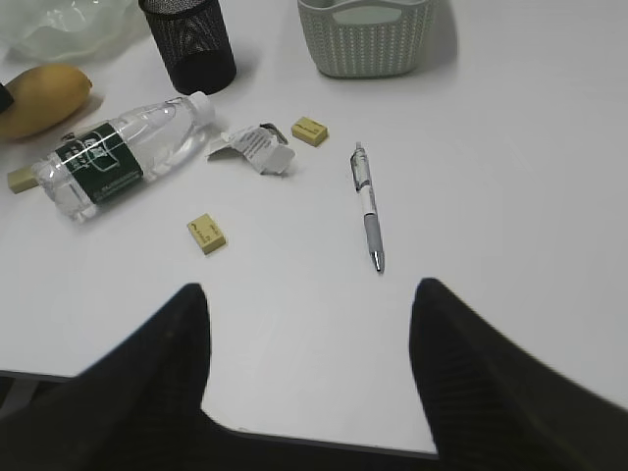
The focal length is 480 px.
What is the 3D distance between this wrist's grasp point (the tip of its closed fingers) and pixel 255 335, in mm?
259

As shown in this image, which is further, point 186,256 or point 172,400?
point 186,256

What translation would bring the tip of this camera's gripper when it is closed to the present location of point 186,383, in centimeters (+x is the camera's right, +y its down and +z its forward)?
(-2.6, 1.0, -1.8)

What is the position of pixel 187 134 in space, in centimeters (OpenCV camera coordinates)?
(-13.0, -8.4, 48.9)

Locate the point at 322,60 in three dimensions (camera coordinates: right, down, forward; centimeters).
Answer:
(0.7, -17.1, 52.6)

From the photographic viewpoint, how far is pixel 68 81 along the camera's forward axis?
1.751 feet

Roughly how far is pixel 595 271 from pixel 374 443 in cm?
21.1

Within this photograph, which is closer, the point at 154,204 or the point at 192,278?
the point at 192,278

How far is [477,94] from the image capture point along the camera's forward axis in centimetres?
50.4

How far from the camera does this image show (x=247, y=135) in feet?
1.476

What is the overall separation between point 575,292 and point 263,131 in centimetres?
28.6

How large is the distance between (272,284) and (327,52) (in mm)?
262

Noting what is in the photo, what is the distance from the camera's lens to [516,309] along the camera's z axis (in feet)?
1.173

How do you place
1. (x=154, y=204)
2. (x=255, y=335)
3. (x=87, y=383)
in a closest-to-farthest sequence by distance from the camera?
1. (x=87, y=383)
2. (x=255, y=335)
3. (x=154, y=204)

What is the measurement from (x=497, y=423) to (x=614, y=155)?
1.453 ft

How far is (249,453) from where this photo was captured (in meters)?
0.335

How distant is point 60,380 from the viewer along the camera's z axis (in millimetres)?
370

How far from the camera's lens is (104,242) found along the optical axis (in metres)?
0.439

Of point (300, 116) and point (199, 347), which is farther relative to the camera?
point (300, 116)

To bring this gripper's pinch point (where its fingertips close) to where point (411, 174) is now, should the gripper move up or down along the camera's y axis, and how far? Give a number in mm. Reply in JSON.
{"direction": "up", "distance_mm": 66}

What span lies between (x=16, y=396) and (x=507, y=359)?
1.379ft

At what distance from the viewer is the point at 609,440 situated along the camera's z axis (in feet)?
0.197

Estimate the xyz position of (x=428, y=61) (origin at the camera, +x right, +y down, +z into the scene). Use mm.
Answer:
(126, -176, 546)

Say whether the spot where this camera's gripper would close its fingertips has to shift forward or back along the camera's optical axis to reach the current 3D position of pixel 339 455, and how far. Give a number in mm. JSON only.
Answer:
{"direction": "forward", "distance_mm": 208}

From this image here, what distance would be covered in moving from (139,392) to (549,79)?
0.534m

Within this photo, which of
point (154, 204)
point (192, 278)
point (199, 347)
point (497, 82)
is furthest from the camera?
point (497, 82)

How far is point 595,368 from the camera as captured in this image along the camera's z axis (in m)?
0.326
